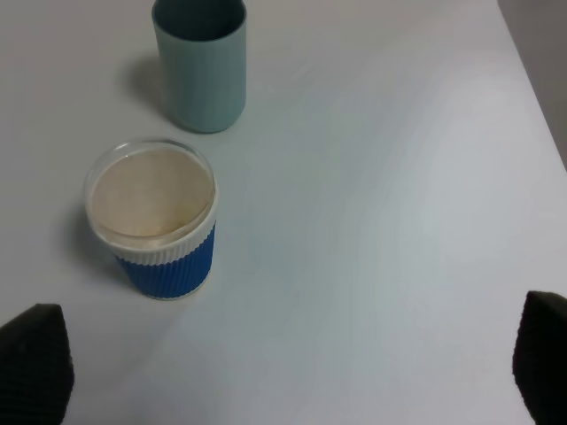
Question: What distance separates the spot at pixel (240, 105) from the camera? A rough figure will do.
Answer: 456 millimeters.

Question: Report the depth value at the teal tumbler located at (201, 62). A rough figure will do.
Answer: 386 millimeters.

Question: Relative to the camera, is the spot at pixel (346, 263) farther off than the spot at pixel (449, 409)?
Answer: Yep.

Question: Which of the spot at pixel (145, 311) or the spot at pixel (438, 120) is the shorter distance from the camera?
Answer: The spot at pixel (145, 311).

Question: At what distance from the camera does the spot at pixel (479, 368) appear? A rough figure will do.
Answer: 352 millimeters.

Question: Depth of the spot at pixel (345, 293) from the viewer? A rough figure will do.
Answer: 377 millimeters.

Question: How far from the spot at pixel (145, 311) is the spot at pixel (449, 409)? A rough figure will do.
Answer: 201 millimeters.

